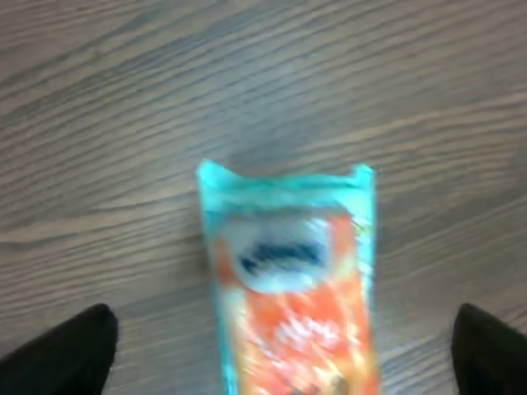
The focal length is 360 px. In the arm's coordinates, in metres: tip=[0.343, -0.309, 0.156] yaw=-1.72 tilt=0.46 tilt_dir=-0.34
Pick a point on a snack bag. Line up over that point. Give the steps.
Snack bag: pixel (290, 224)
Spot straight below the gripper: (266, 293)
Gap right in the image ≈ 0.008 m
Gap up in the image ≈ 0.025 m
Image right, in the arm's axes = (cos(yaw), sin(yaw)) = (cos(-1.72), sin(-1.72)) = (-0.149, -0.989)
Image up, in the arm's axes = (-sin(yaw), cos(yaw)) = (0.989, -0.149)
Move = gap right × image right + gap up × image up = 0.008 × (-0.149, -0.989) + 0.025 × (0.989, -0.149) = (0.024, -0.012) m
New position = tip + move = (0.343, -0.309) + (0.024, -0.012) = (0.367, -0.321) m
Distance to move = √(0.024² + (-0.012)²) = 0.027 m
Lined up to begin with (within 0.02 m)? 0.027 ≥ 0.02, so no
